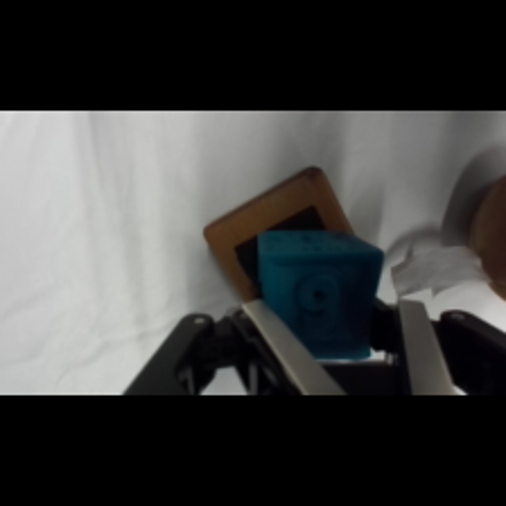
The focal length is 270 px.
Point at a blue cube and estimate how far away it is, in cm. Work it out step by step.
Location: (321, 285)
Edges: (263, 295), (376, 295)
Size in pixels = 376 − 263 = 113 px
Physical size ≈ 5.3 cm
Depth = focal length × physical size / size in pixels = 270 × 5.3 / 113 = 12.7 cm
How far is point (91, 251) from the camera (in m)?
0.222
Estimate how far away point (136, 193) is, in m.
0.211
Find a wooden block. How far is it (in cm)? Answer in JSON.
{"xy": [310, 188], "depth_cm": 17.1}
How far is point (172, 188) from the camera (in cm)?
20.9
